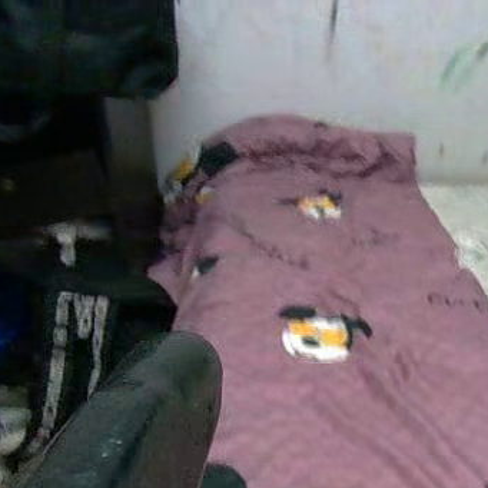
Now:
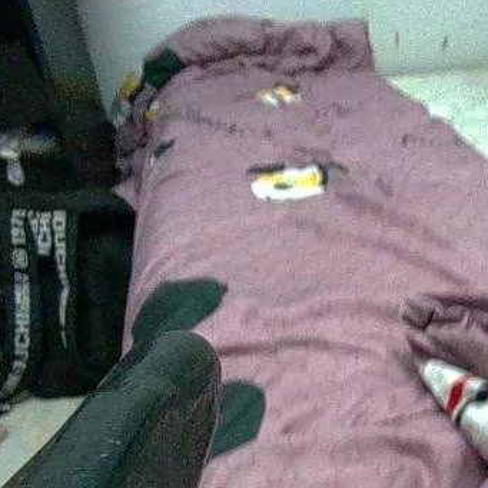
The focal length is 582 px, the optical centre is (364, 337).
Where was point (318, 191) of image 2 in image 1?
[342, 354]
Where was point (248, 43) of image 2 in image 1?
[299, 144]
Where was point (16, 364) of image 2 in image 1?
[41, 432]
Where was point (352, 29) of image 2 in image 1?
[399, 143]
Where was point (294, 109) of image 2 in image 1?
[332, 231]
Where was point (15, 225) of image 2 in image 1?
[60, 305]
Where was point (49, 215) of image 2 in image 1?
[93, 300]
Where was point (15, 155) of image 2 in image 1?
[70, 240]
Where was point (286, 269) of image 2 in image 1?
[301, 472]
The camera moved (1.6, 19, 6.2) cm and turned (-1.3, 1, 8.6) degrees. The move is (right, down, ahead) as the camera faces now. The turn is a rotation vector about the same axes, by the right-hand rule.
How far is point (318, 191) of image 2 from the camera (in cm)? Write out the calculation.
Match in image 1: (342, 354)
Lens distortion: small
Corrected for the turn = (342, 354) rotated by (1.3, -1, -8.6) degrees = (334, 345)
Disparity in y = 345 - 191 = 154 px
Pixels from centre = 345 - 337 = 8 px
Depth = (focal length * move down - pixels from centre * move ahead) / disparity = (582 * 19 - 8 * 6.2) / 154 = (11058 - 49.6) / 154 = 11008.4 / 154 = 71.5 cm
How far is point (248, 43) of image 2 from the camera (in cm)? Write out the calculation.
Match in image 1: (299, 144)
Lens distortion: small
Corrected for the turn = (299, 144) rotated by (1.3, -1, -8.6) degrees = (259, 142)
Disparity in y = 142 - 43 = 99 px
Pixels from centre = 142 - 337 = -195 px
Depth = (focal length * move down - pixels from centre * move ahead) / disparity = (582 * 19 - (-195) * 6.2) / 99 = (11058 - (-1209)) / 99 = 12267 / 99 = 123.9 cm
